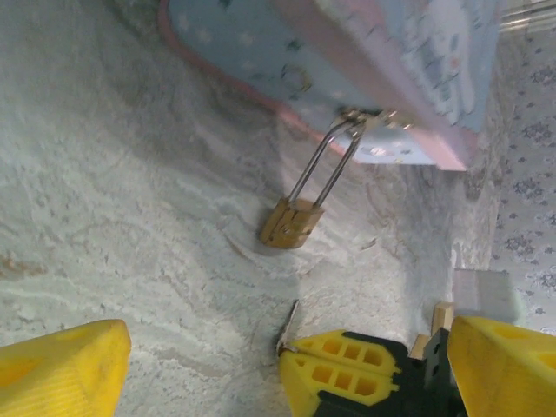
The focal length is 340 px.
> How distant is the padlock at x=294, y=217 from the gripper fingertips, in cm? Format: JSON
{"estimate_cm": 8.8}
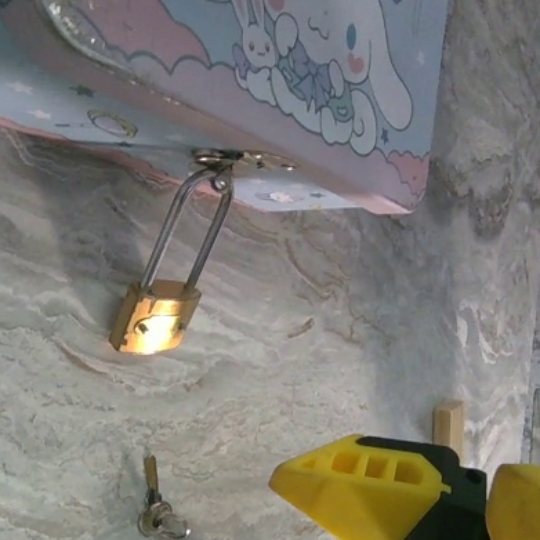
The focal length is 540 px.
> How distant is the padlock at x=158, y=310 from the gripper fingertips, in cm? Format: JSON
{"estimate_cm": 10.8}
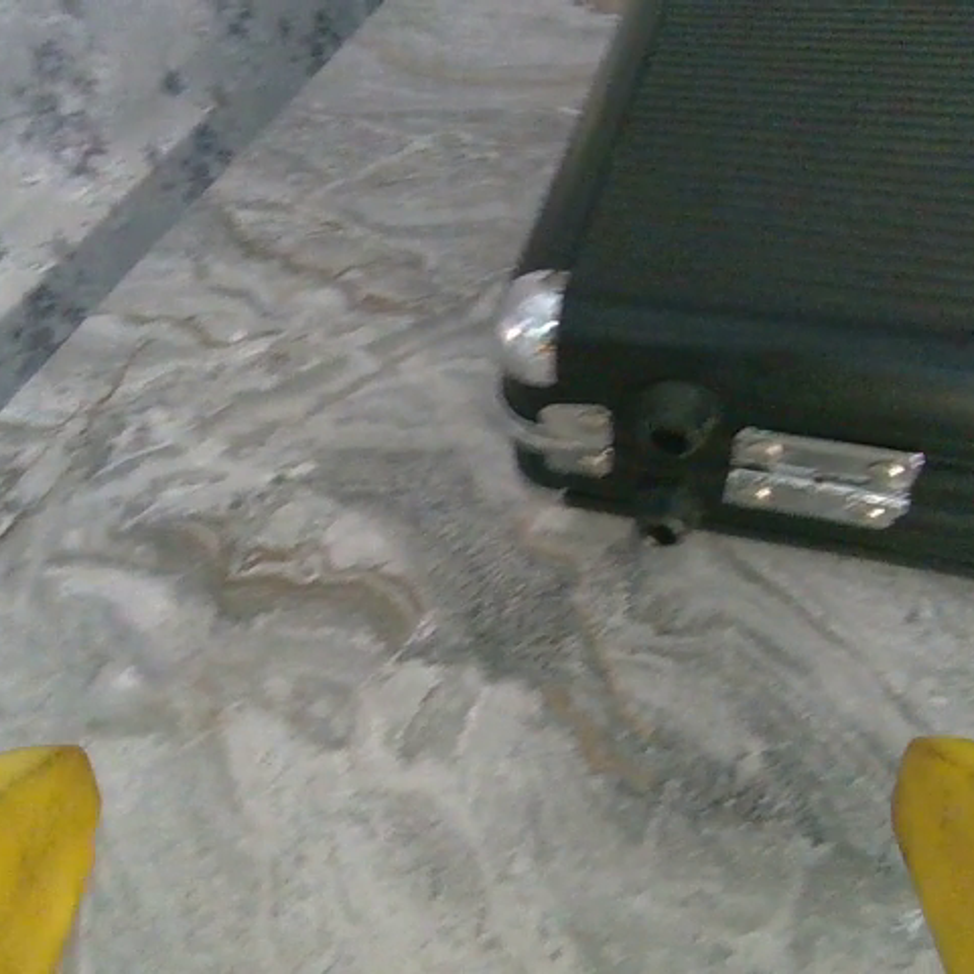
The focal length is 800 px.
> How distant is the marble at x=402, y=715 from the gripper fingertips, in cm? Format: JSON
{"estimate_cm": 8.2}
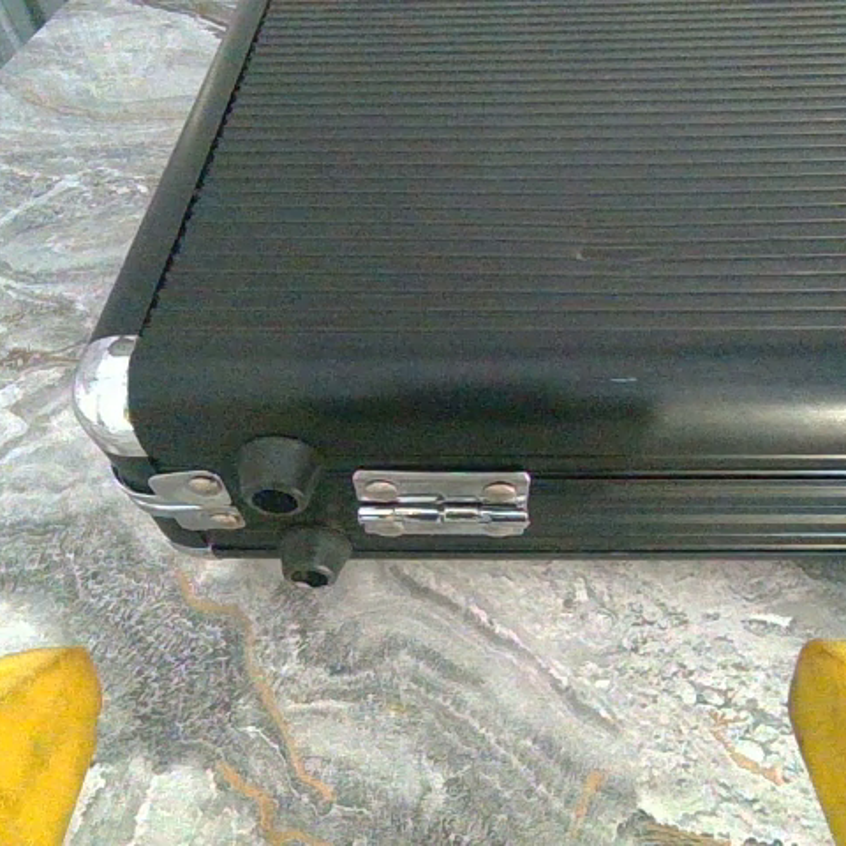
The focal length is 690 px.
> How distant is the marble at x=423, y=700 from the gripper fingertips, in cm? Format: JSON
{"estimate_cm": 5.7}
